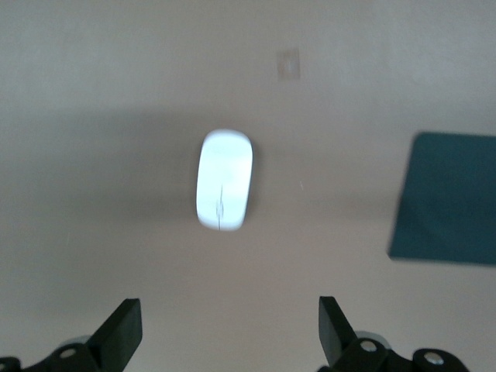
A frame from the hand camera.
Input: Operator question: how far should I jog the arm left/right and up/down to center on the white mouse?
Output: 1.7 cm left, 8.3 cm up.
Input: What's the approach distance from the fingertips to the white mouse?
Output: 18.1 cm.
